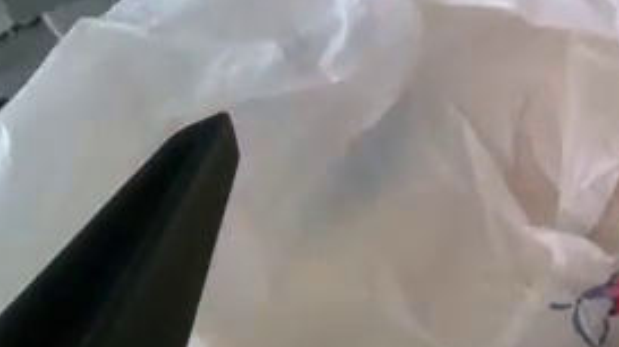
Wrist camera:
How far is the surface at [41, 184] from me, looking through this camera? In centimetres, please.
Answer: About 20.0 centimetres
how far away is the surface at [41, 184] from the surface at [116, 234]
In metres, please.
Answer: About 0.108 metres
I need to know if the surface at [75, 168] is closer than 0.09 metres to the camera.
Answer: No
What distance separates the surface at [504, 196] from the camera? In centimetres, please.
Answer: About 25.8 centimetres
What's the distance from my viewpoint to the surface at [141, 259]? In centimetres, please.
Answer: About 9.5 centimetres
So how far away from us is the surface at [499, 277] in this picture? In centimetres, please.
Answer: About 25.6 centimetres
